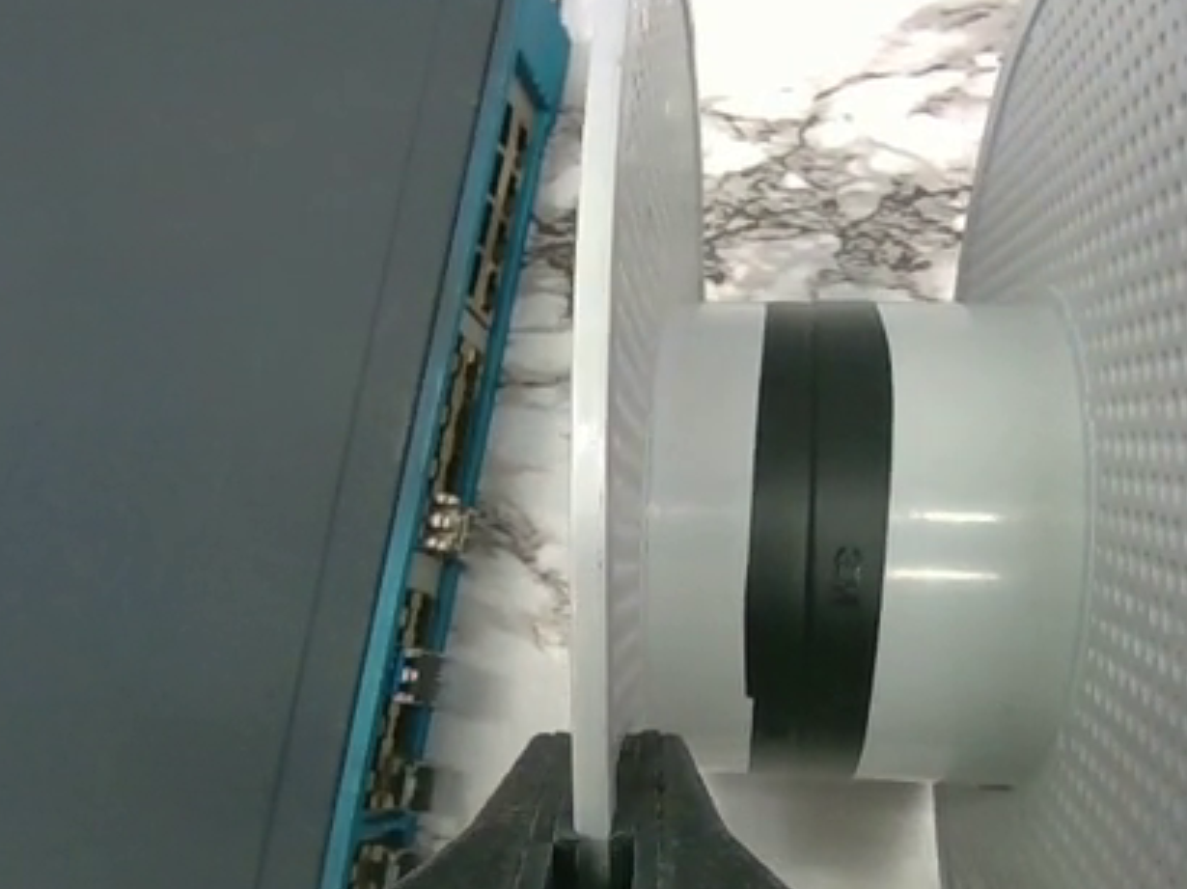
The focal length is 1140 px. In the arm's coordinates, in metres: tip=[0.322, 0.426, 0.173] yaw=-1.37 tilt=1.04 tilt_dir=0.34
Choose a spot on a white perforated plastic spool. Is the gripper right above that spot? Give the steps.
White perforated plastic spool: pixel (910, 540)
Going straight down, the gripper lands at: (742, 777)
Error right in the picture ≈ 0.039 m
Error up in the picture ≈ 0.032 m
Picture right, in the arm's axes = (cos(yaw), sin(yaw)) = (cos(-1.37), sin(-1.37)) = (0.199, -0.980)
Picture up, in the arm's axes = (-sin(yaw), cos(yaw)) = (0.980, 0.199)
Move = error right * picture right + error up * picture up = 0.039 * (0.199, -0.980) + 0.032 * (0.980, 0.199) = (0.039, -0.032) m
Goal = tip + move = (0.322, 0.426) + (0.039, -0.032) = (0.361, 0.394) m
Length of the move = sqrt(0.039^2 + (-0.032)^2) = 0.050 m
Lined up (within 0.02 m)? 0.050 >= 0.02, so no
